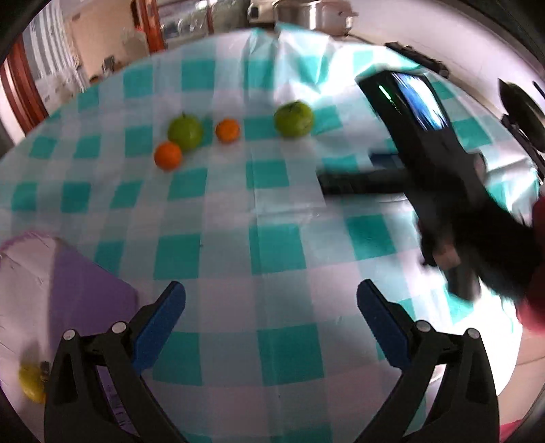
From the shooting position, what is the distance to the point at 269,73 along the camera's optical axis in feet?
0.94

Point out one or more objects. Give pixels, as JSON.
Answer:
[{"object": "yellow fruit", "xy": [31, 383]}]

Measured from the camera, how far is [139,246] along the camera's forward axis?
8.93 inches

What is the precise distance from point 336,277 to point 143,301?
212 millimetres

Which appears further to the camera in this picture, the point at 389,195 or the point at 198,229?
the point at 198,229

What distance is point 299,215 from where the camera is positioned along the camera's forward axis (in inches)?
9.82

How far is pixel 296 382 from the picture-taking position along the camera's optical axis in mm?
152

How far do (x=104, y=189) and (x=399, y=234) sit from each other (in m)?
0.46

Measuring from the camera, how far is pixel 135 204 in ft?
0.86

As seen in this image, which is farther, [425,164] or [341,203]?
[341,203]

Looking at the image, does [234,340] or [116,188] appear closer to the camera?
[234,340]

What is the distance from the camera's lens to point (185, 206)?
258 mm

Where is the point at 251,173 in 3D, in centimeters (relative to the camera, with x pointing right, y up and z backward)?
(-2.8, 7.2, -28.7)

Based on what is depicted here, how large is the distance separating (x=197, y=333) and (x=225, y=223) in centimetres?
12.9

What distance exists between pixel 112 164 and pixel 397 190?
414 millimetres

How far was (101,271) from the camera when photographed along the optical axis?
136 mm

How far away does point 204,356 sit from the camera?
0.540ft

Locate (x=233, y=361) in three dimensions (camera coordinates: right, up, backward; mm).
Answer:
(-35, -127, -163)
